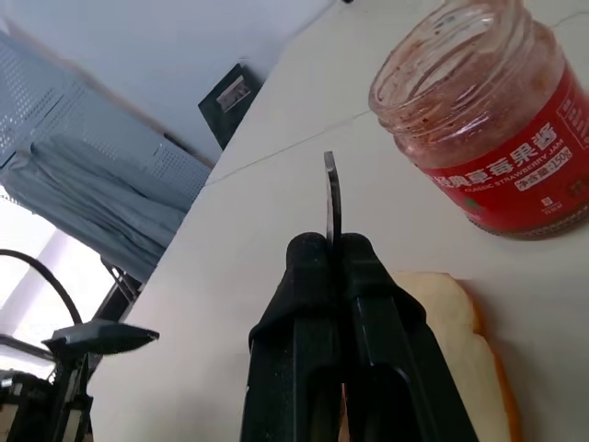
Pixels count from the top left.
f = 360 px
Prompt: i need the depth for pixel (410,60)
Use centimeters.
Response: 14.1 cm

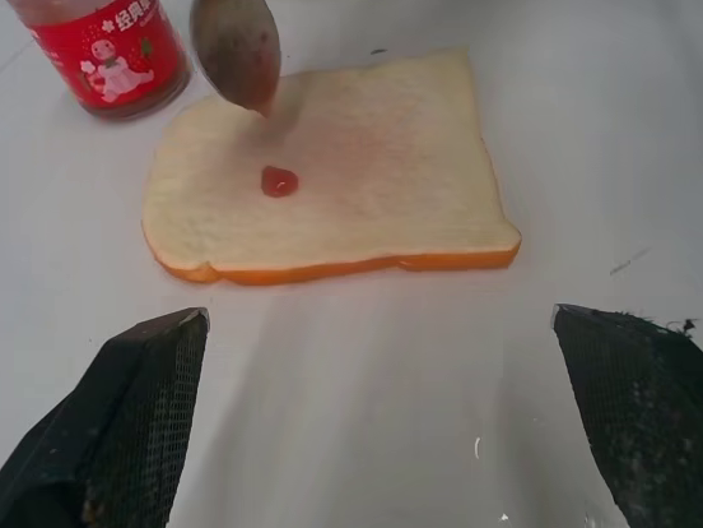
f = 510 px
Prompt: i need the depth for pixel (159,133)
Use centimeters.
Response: 23.8 cm

